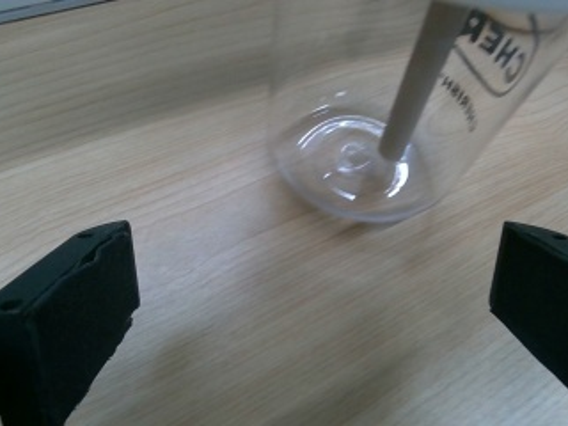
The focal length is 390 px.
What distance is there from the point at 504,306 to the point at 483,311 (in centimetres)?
4.5

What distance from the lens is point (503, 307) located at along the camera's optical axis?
88 mm

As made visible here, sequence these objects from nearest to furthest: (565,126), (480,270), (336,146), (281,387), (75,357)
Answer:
(75,357) < (281,387) < (480,270) < (336,146) < (565,126)

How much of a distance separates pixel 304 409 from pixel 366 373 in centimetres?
2.1

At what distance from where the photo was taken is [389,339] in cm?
11.9

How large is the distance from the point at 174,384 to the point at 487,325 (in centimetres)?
9.8

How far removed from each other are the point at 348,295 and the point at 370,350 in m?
0.02

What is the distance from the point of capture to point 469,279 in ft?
0.43

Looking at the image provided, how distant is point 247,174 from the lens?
145mm

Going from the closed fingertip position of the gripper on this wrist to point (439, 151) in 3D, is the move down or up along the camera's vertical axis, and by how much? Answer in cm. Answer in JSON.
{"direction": "up", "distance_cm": 3.0}

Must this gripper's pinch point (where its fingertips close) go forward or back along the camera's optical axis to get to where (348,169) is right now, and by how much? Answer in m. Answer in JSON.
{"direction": "forward", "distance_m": 0.038}

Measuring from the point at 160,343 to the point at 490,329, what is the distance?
0.10 metres

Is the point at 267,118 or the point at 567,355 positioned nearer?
the point at 567,355

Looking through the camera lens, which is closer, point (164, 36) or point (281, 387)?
point (281, 387)

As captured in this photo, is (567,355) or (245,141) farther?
(245,141)

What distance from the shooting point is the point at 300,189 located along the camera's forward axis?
144mm

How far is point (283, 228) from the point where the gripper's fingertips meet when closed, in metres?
0.02

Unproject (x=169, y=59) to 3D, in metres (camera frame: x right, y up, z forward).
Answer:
(-0.053, 0.071, 0.175)

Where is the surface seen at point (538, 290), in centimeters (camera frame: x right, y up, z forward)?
(5.1, -1.5, 7.8)

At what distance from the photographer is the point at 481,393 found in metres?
0.11

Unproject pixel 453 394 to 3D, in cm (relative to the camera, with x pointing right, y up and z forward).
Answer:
(4.9, -5.3, 11.3)

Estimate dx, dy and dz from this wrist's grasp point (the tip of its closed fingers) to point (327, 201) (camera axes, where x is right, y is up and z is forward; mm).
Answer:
(8, 11, 30)

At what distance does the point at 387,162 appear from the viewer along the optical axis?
0.499ft

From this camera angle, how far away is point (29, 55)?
0.548 ft

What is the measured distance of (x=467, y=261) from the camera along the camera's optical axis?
0.14 m

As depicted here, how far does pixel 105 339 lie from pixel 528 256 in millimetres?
87

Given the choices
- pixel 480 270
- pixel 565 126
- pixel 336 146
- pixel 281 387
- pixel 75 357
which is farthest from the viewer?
pixel 565 126
